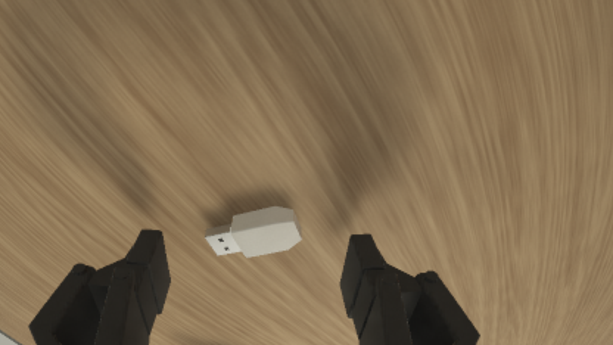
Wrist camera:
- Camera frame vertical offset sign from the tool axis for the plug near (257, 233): Up
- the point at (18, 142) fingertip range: 10.8 centimetres
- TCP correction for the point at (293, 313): 2.0 centimetres right and 6.2 centimetres down
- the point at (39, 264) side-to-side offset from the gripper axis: 13.1 centimetres left
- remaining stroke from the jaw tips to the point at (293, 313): 2.6 centimetres
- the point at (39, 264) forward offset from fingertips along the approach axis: 3.0 centimetres
